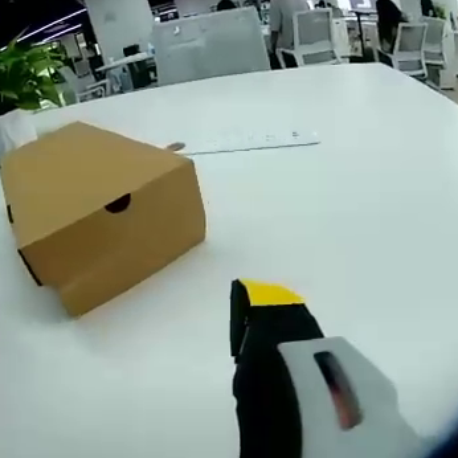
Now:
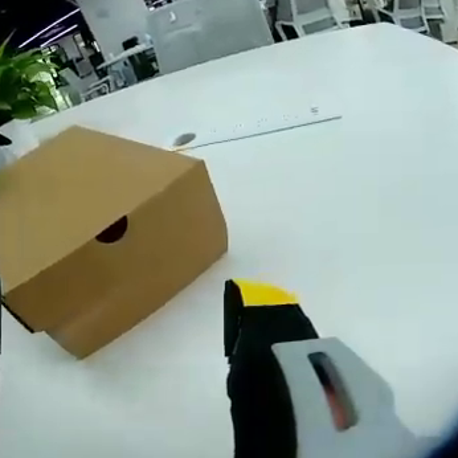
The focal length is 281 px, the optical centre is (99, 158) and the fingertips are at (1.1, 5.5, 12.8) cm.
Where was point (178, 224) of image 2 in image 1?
[167, 208]
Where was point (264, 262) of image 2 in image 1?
[236, 251]
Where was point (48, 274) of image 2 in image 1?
[61, 234]
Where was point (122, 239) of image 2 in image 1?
[125, 211]
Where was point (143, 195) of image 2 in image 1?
[142, 180]
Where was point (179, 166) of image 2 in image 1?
[172, 162]
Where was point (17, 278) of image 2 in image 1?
[33, 236]
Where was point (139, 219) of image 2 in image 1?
[139, 198]
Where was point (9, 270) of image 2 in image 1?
[24, 230]
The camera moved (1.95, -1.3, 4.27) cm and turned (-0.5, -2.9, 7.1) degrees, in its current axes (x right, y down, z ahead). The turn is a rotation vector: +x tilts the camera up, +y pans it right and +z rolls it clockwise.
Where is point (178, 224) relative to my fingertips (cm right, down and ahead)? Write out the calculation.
Match in image 1: (167, 208)
Lens distortion: small
With the camera's turn undone = (167, 208) rotated by (0.5, 2.9, -7.1) degrees = (188, 196)
Parallax in y = 196 − 224 = -28 px
Pixels from centre = 196 − 158 = 38 px
Depth = (focal length × move down − pixels from centre × move ahead) / parallax = (281 × (-1.3) − 38 × 4.27) / (-28) = (-365.3 − 162.26) / (-28) = -527.56 / (-28) = 18.8 cm
Right of the camera ≈ 5.5 cm
Down from the camera ≈ 4.6 cm
Offset = (right, down, depth) − fingertips = (5.5, 4.6, 18.8) − (1.1, 5.5, 12.8) = (4.4, -0.9, 6.0) cm
Between the fingers? no
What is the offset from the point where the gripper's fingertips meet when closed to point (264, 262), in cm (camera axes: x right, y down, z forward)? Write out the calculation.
Match in image 1: (236, 251)
Lens distortion: too large to triangulate
Depth by eye ≈ 18.1 cm
Right of the camera ≈ 12.8 cm
Down from the camera ≈ 8.2 cm
Offset = (right, down, depth) − fingertips = (12.8, 8.2, 18.1) − (1.1, 5.5, 12.8) = (11.7, 2.7, 5.3) cm
Between the fingers? no
